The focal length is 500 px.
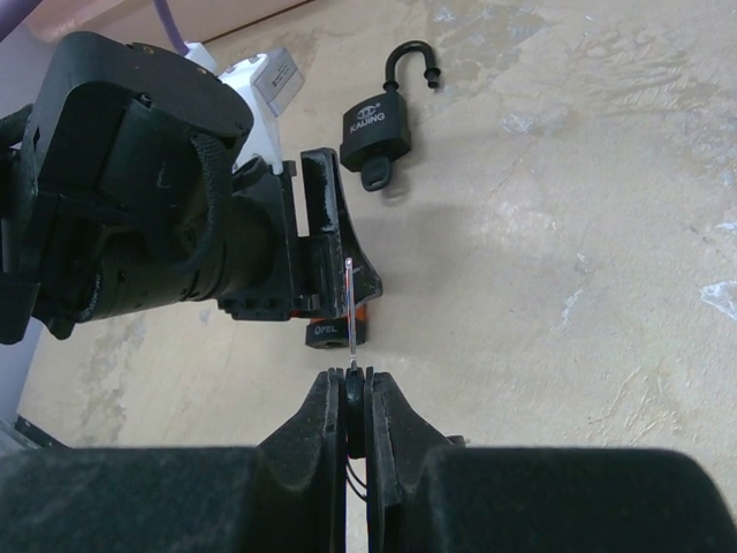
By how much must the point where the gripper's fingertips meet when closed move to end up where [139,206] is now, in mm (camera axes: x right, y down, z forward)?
(-85, -55, 44)

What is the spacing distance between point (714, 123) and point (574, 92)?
3.37 inches

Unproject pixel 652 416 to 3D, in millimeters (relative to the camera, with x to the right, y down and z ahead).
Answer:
(149, 73, 260)

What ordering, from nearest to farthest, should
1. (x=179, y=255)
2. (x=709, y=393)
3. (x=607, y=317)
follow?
(x=179, y=255), (x=709, y=393), (x=607, y=317)

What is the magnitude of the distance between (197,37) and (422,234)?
16.62 inches

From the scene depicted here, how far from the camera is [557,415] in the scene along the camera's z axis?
0.938 feet

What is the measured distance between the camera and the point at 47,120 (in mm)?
173

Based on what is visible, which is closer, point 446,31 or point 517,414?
point 517,414

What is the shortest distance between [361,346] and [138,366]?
0.935 ft

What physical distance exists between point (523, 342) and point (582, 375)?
0.039 metres

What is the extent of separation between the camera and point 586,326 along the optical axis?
0.290m

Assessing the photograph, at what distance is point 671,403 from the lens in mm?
257

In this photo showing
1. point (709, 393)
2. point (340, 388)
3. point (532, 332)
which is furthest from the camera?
point (532, 332)

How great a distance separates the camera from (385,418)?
0.320ft

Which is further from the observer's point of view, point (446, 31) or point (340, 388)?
point (446, 31)

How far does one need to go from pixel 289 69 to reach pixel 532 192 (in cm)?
17.2

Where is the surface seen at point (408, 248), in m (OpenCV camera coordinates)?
(0.030, -0.021, 0.373)

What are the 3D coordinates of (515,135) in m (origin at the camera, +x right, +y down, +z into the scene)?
(0.102, -0.098, 0.348)

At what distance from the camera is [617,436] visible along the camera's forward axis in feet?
0.874

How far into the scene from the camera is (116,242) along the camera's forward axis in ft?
0.677

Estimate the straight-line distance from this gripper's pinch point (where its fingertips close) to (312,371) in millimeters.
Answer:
254

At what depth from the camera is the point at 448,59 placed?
39.9 centimetres

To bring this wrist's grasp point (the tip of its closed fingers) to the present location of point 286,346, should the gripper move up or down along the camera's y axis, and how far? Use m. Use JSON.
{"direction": "down", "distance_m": 0.030}

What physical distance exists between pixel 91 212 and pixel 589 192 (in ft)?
0.888

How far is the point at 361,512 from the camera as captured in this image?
10.7 cm

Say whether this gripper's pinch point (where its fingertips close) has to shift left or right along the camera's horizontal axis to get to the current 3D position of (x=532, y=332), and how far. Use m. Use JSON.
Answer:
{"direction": "right", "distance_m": 0.103}

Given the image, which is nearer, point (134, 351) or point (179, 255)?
point (179, 255)
